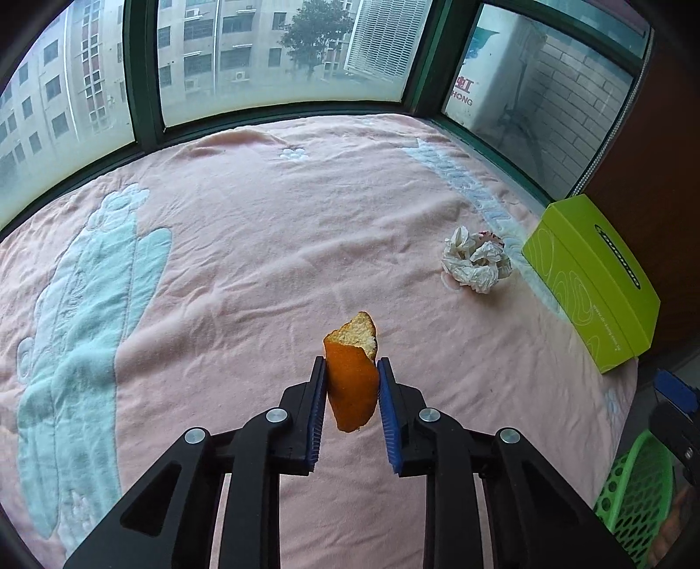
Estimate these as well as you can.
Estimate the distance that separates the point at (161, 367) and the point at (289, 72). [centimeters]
Looks like 53.0 cm.

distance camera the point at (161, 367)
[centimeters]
Roughly 15.8 cm.

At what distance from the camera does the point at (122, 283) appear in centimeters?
Close to 18.5 cm.

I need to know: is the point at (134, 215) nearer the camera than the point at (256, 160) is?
Yes

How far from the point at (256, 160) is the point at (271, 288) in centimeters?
I get 21.4 cm.

